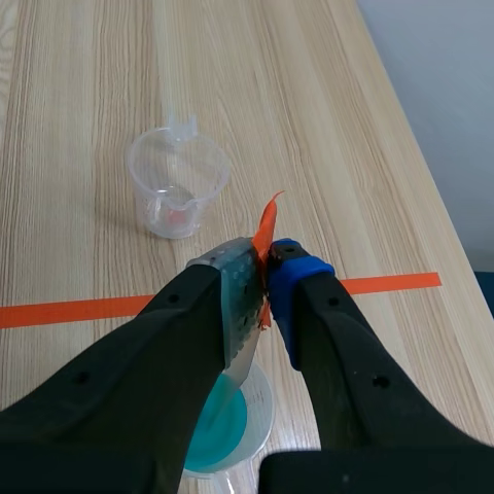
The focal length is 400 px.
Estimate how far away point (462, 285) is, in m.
0.553
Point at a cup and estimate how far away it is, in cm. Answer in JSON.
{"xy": [178, 167], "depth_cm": 48.6}
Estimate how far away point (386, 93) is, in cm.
71.0
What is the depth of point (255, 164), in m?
0.532
